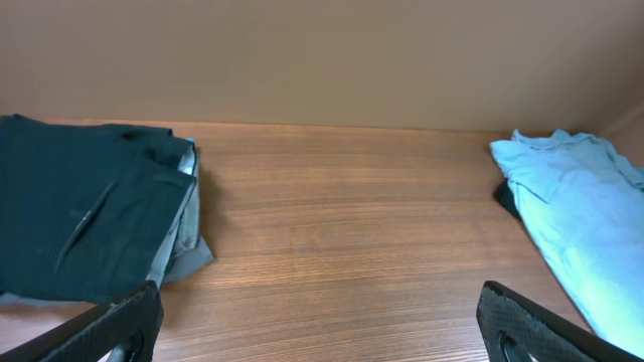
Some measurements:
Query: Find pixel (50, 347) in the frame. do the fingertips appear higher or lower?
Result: higher
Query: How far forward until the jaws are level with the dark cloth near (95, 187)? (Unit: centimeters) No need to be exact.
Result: approximately 30 centimeters
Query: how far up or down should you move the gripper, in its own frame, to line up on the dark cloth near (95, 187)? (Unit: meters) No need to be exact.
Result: down by 0.12 meters
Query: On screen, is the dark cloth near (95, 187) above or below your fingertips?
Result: above
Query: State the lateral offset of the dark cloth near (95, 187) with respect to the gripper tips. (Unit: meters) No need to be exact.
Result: left by 0.29 meters
